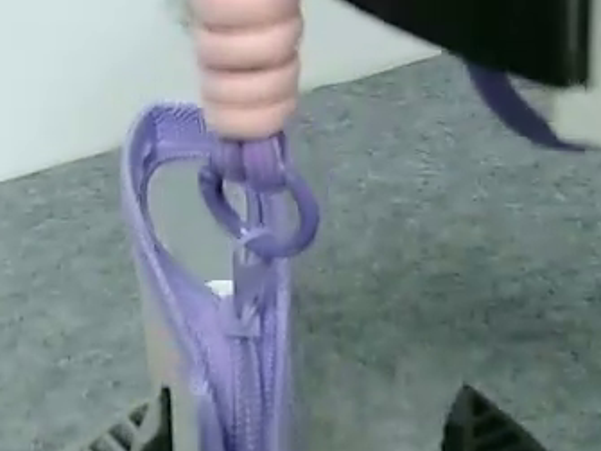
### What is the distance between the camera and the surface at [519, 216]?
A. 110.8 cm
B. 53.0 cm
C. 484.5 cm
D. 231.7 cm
B

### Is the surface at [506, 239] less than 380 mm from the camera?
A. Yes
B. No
B

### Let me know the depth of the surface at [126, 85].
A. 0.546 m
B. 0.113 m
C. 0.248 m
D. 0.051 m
A

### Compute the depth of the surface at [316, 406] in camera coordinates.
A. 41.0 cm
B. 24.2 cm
A

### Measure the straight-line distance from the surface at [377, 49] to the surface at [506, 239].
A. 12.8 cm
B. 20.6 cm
B

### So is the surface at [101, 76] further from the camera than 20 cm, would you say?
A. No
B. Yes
B

